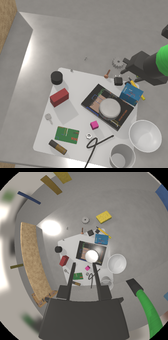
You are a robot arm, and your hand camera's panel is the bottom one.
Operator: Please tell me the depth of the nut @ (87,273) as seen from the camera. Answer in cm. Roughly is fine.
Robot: 45 cm
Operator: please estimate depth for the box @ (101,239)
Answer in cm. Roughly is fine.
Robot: 36 cm
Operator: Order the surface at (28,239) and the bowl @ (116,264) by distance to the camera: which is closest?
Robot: the bowl @ (116,264)
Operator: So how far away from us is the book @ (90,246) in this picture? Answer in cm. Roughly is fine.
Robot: 42 cm
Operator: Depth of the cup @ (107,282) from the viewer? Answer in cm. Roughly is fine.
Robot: 42 cm
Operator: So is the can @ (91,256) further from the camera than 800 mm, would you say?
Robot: nope
